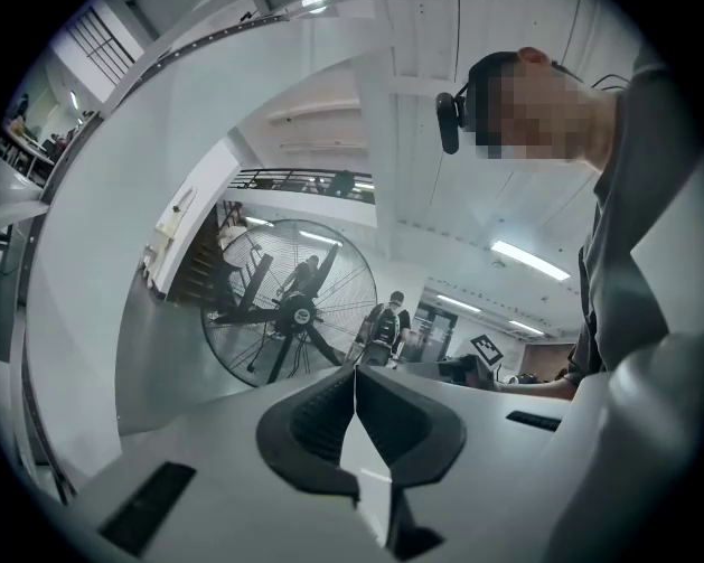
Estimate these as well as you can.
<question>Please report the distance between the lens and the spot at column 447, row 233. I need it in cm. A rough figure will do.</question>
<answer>approx. 239 centimeters</answer>
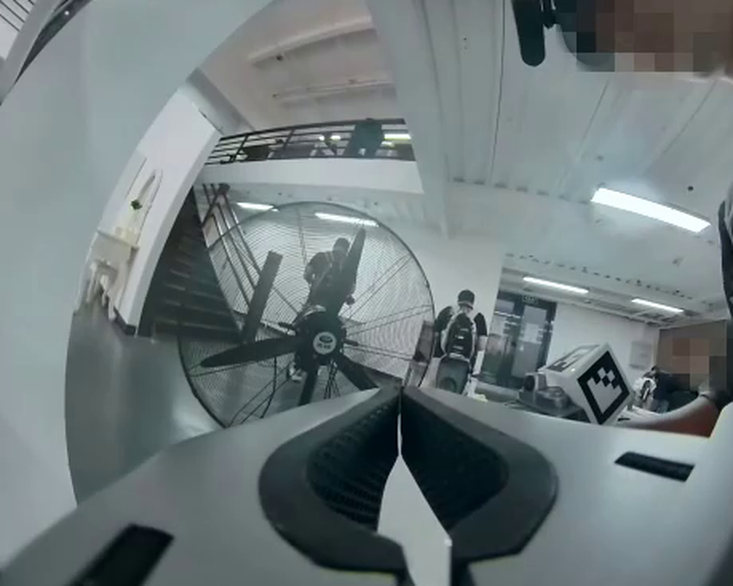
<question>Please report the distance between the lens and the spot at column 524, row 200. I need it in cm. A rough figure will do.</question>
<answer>approx. 227 centimeters</answer>
